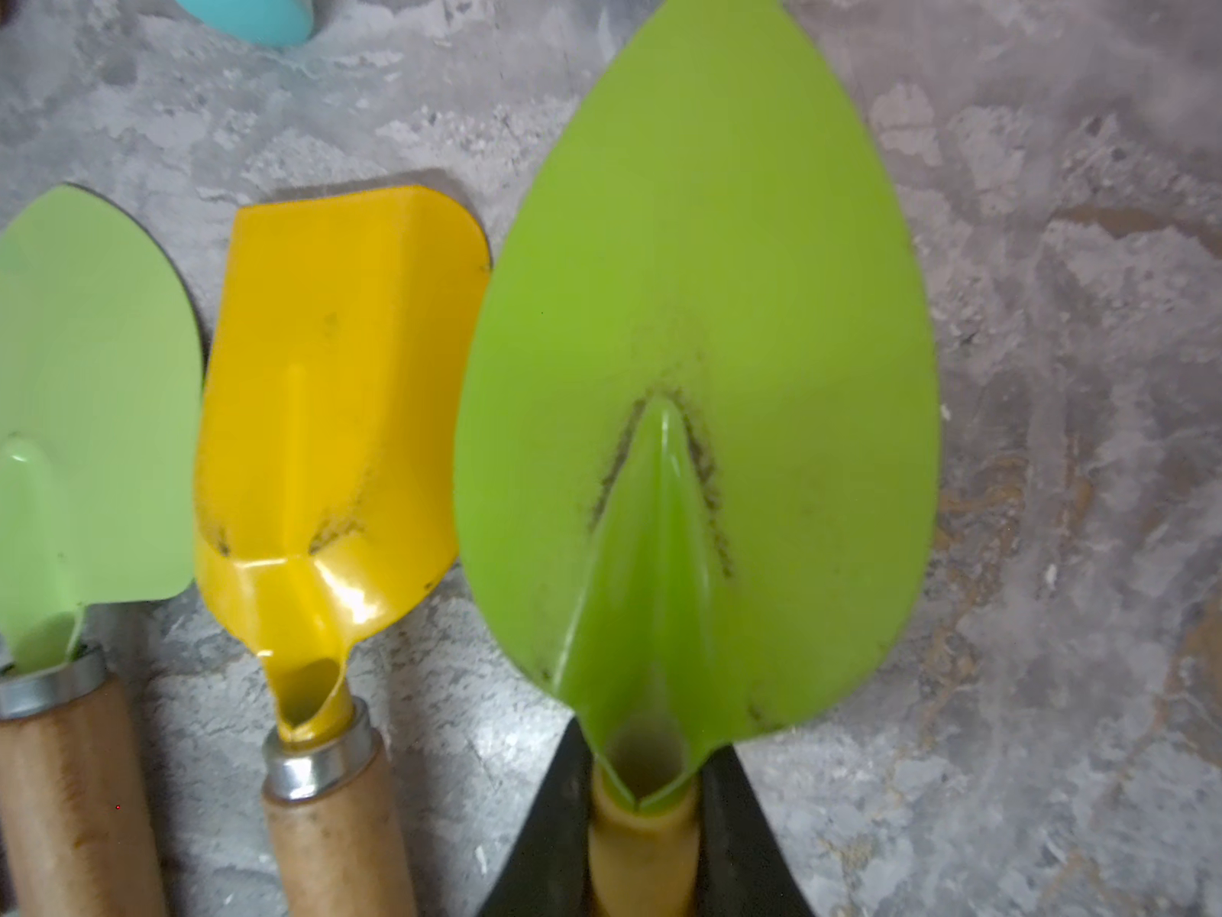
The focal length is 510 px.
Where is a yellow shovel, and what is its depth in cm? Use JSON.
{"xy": [355, 275], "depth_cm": 10.7}
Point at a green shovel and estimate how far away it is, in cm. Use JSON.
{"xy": [696, 437], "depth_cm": 6.9}
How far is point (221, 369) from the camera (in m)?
0.11
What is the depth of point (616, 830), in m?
0.07
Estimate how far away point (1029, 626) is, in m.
0.11
